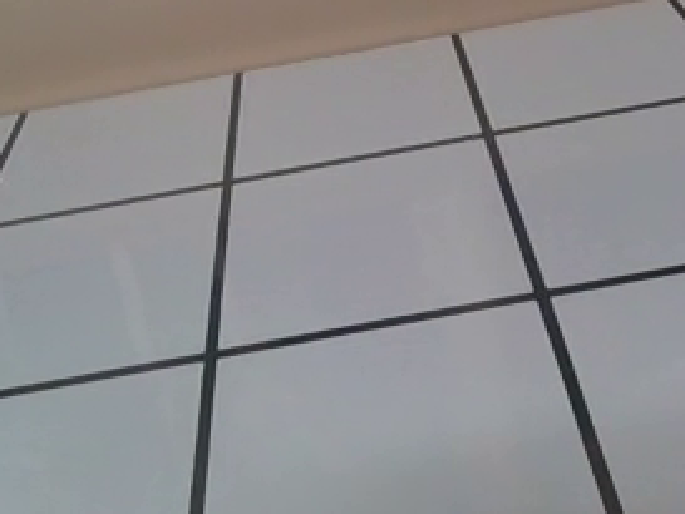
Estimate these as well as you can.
> quick check: pixel 445,216 or pixel 415,470 closer to cam?
Pixel 415,470 is nearer the lens.
> Estimate the distance between the camera and pixel 588,357. Use inches.
Close to 10.5 inches.
> How far into the scene is pixel 550,63, counting from the camera in inches?
16.2 inches, roughly.
